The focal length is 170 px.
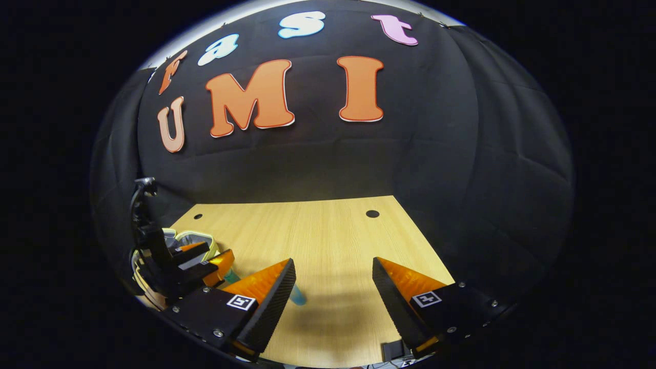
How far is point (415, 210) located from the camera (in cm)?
79.9

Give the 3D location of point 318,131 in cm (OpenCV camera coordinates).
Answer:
(-3.8, -24.0, 57.0)

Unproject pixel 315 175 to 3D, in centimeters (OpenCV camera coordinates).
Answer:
(-5.3, -6.3, 67.4)

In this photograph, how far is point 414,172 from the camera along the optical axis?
679 millimetres

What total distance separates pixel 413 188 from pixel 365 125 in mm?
415

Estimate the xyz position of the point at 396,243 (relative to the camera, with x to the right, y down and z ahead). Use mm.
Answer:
(216, 196, 468)

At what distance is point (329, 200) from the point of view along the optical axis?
0.75 meters

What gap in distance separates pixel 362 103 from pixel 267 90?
0.35 meters

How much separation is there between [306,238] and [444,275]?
0.46m

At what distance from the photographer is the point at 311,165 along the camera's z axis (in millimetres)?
647

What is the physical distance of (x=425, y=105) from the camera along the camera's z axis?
50.4 cm

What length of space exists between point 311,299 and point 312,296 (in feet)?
0.03

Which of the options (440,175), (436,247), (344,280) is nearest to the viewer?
(344,280)

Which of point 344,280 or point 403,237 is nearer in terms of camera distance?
point 344,280

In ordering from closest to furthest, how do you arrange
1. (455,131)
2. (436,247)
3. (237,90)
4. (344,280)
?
(344,280), (237,90), (455,131), (436,247)

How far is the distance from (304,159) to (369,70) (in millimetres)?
473

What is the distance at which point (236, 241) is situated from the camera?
508 mm

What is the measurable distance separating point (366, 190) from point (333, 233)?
292mm

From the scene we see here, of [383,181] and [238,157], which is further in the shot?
[383,181]

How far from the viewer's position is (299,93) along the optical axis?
480 millimetres

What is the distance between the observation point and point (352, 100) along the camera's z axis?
50.5 centimetres

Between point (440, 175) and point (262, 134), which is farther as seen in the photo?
point (440, 175)

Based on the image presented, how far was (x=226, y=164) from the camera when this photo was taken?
618 millimetres
